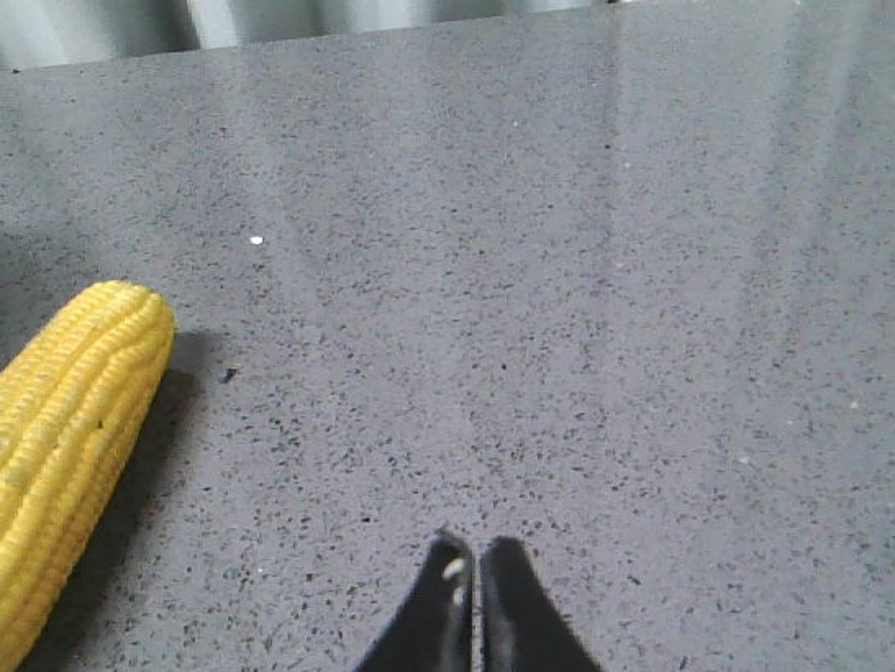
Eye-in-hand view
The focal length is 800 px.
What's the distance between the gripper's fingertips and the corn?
7.2 inches
